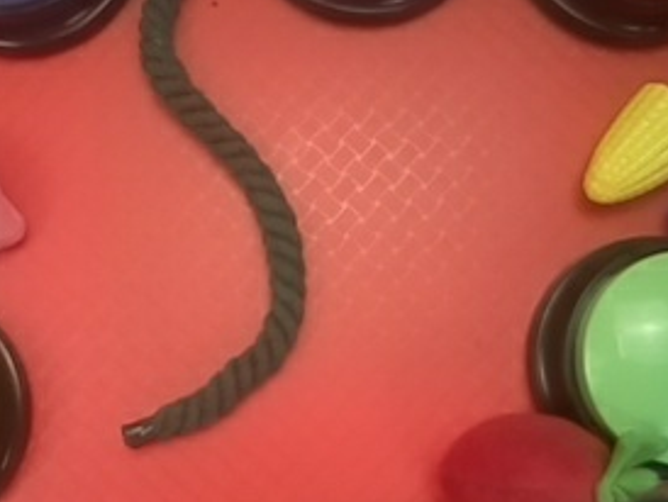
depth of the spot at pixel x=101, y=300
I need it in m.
~0.291 m
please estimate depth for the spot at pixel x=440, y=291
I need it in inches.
~11.8 in
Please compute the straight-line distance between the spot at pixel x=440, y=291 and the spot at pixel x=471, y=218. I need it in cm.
~3.0 cm
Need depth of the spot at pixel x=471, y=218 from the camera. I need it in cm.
~30.4 cm
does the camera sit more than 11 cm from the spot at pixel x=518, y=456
yes
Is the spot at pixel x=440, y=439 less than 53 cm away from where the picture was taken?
yes
